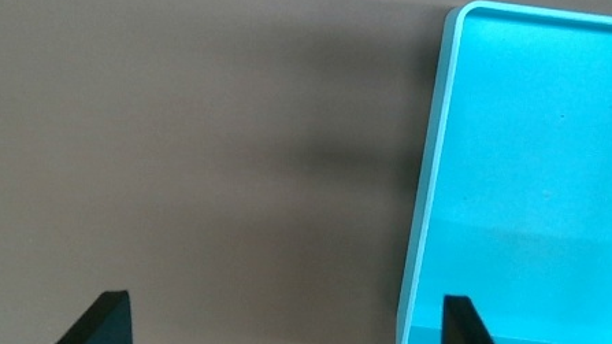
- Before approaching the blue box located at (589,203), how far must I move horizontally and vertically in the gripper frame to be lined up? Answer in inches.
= right: 9.5 / down: 2.0
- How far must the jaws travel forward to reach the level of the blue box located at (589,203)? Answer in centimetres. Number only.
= 28.6
